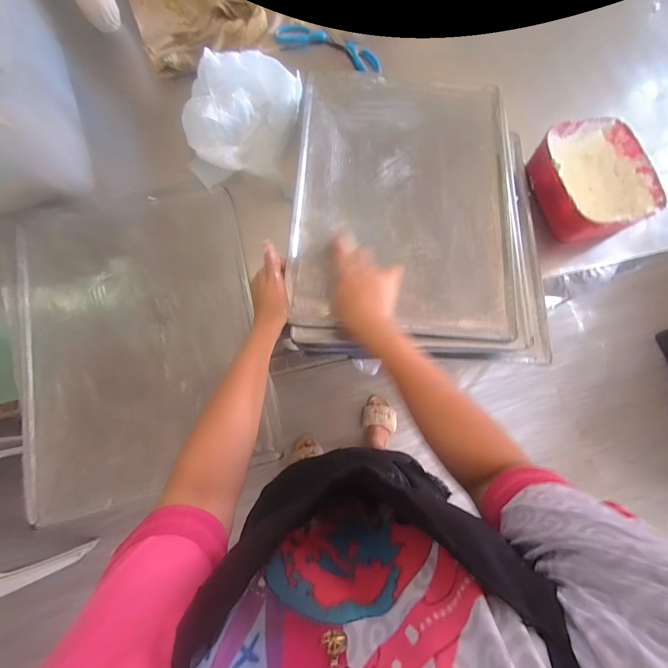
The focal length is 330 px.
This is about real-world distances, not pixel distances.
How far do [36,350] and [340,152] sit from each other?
0.546m

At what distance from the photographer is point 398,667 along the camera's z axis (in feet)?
0.487

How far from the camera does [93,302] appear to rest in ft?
1.644

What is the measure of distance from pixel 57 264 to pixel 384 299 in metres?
0.508

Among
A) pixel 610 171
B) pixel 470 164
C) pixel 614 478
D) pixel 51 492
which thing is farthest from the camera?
pixel 614 478

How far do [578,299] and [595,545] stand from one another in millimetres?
1614

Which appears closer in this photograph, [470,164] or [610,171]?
[470,164]

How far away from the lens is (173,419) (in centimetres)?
47.2

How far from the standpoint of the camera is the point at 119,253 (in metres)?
0.524

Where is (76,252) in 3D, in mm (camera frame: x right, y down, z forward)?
(-407, -130, 517)

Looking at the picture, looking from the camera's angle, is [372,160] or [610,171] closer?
[372,160]

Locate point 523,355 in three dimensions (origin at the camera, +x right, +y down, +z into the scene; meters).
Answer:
(0.307, 0.035, 0.530)

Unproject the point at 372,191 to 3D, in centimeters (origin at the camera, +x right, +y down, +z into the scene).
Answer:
(6.0, -22.4, 51.4)

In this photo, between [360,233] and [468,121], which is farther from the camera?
[468,121]

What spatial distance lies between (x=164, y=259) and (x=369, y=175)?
35.4 centimetres

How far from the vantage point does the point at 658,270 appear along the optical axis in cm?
154.3

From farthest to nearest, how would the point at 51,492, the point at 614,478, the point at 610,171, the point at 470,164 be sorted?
the point at 614,478 → the point at 610,171 → the point at 470,164 → the point at 51,492

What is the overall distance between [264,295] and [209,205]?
0.248 m

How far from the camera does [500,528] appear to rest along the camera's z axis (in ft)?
0.827

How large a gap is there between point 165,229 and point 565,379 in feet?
4.988

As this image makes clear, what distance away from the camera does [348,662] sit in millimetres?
156

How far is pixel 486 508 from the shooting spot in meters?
0.274

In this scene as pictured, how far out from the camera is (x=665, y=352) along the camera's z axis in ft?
4.844
